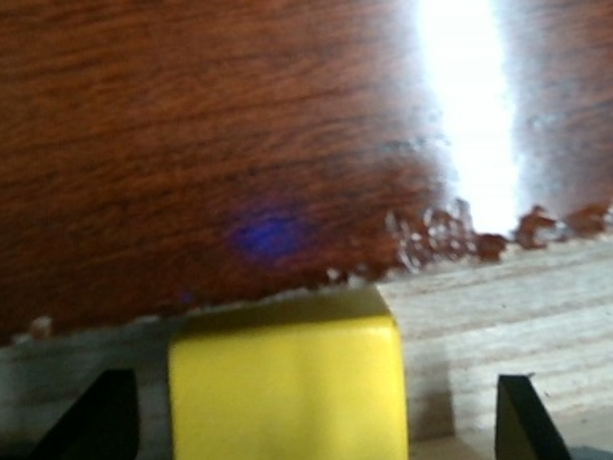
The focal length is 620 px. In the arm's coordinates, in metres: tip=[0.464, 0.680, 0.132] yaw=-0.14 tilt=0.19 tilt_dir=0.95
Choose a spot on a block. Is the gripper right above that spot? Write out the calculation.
Block: at (289, 433)
Spot straight below the gripper: (322, 390)
Error right in the image ≈ -0.007 m
Error up in the image ≈ 0.001 m
Image right, in the arm's axes = (cos(yaw), sin(yaw)) = (cos(-0.14), sin(-0.14)) = (0.990, -0.140)
Image up, in the arm's axes = (-sin(yaw), cos(yaw)) = (0.140, 0.990)
Move = error right · image right + error up · image up = -0.007 · (0.990, -0.140) + 0.001 · (0.140, 0.990) = (-0.007, 0.002) m
New position = tip + move = (0.464, 0.680) + (-0.007, 0.002) = (0.457, 0.682) m
Distance to move = √((-0.007)² + 0.002²) = 0.007 m
Lined up (within 0.02 m)? 0.007 < 0.02, so yes
